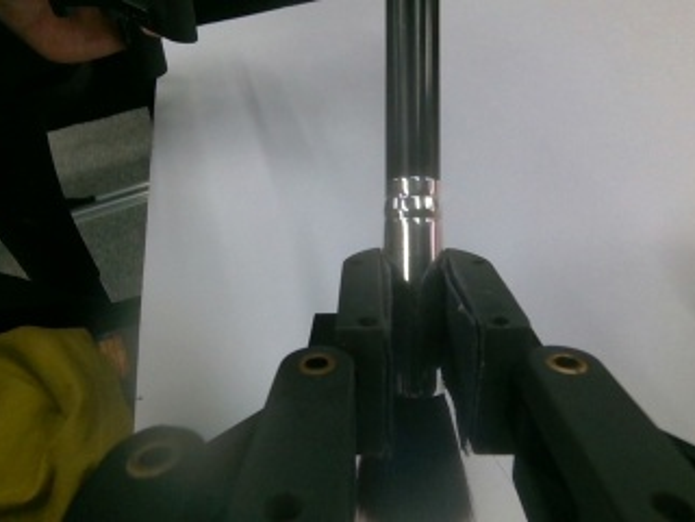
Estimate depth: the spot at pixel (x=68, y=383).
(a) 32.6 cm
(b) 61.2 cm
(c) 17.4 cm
a
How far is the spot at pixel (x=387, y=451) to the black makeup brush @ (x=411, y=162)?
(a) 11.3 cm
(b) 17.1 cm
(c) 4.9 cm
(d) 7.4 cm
c
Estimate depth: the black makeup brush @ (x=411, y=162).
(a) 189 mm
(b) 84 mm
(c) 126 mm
b
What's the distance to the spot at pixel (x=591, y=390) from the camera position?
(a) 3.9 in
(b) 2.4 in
b
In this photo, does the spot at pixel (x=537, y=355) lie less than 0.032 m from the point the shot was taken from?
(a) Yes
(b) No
b
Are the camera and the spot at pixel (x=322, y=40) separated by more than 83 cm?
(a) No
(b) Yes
a
